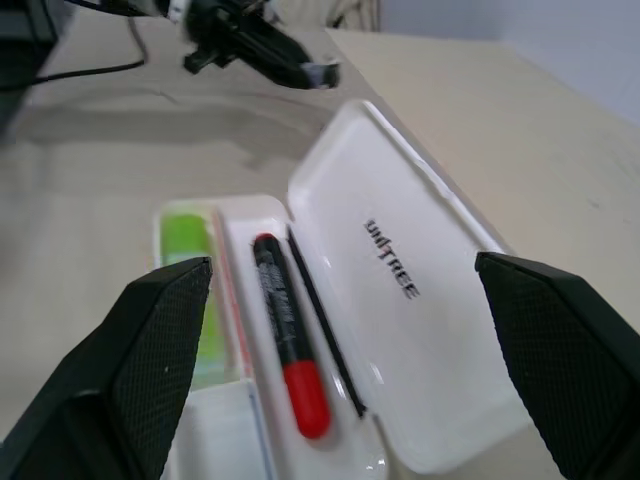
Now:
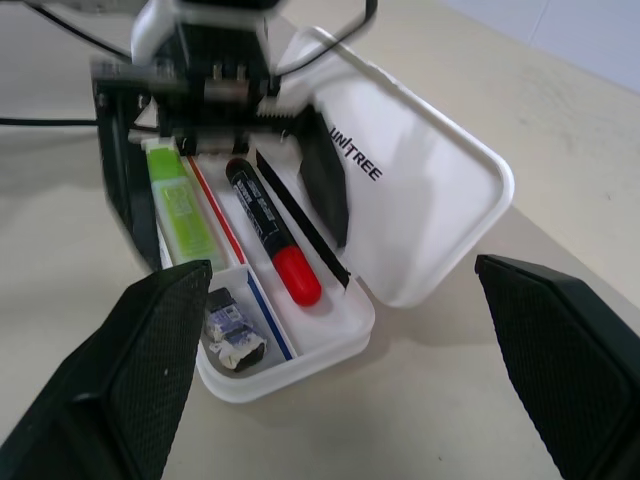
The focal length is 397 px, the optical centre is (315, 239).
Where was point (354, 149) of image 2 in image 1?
[391, 253]
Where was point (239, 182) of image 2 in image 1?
[263, 265]
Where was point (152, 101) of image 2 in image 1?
moved
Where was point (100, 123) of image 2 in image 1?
moved
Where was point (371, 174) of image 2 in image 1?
[406, 290]
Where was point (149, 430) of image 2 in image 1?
on the gripper
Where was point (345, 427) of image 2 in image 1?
out of view
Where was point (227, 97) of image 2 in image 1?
moved
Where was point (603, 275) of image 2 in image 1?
out of view
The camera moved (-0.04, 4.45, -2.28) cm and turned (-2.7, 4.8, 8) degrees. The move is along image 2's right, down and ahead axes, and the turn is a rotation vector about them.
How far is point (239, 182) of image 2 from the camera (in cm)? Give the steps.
Match in image 1: (263, 265)
Lens distortion: small
With the camera's turn undone = (263, 265) rotated by (2.7, -4.8, -8) degrees = (232, 256)
Disparity in y = 256 − 182 = 74 px
Pixels from centre = 256 − 239 = 17 px
Depth = (focal length × move down − pixels from centre × move ahead) / disparity = (397 × 4.45 − 17 × (-2.28)) / 74 = (1766.65 − (-38.76)) / 74 = 1805.41 / 74 = 24.4 cm
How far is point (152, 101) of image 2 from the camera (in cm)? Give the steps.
Match in image 1: it moved, so can't triangulate
Estimated depth ≈ 16.7 cm
